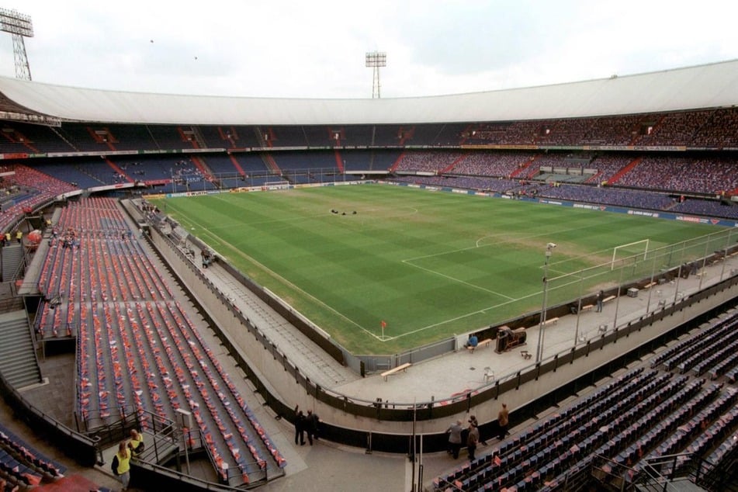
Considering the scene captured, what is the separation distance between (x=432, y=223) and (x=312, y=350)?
92.0ft

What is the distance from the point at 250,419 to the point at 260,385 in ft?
9.09

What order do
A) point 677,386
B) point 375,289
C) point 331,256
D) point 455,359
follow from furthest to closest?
point 331,256
point 375,289
point 455,359
point 677,386

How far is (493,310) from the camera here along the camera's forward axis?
23062mm

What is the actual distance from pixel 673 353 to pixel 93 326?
21.8 meters

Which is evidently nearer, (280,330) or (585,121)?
(280,330)

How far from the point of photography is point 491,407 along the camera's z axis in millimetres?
13961

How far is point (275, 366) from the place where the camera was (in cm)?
1614

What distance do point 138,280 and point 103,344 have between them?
9.74 m

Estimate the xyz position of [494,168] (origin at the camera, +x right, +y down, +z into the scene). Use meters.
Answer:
(21.21, -13.16, 77.69)

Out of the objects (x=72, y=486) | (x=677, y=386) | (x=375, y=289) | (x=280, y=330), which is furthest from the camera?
(x=375, y=289)

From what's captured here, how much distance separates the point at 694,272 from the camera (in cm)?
2662

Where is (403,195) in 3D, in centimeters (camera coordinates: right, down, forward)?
(509, -741, 6712)

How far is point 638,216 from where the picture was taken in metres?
49.8

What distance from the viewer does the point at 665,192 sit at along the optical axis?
178 feet

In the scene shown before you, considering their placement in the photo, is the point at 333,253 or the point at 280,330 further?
the point at 333,253

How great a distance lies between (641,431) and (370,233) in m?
30.1

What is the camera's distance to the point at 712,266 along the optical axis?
28.2m

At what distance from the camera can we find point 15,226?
108 feet

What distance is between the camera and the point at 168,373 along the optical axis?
14.9 m

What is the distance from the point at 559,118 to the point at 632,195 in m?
20.0

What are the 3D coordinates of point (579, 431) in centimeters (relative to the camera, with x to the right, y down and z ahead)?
(537, 475, 1176)

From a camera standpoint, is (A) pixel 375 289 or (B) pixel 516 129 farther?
(B) pixel 516 129
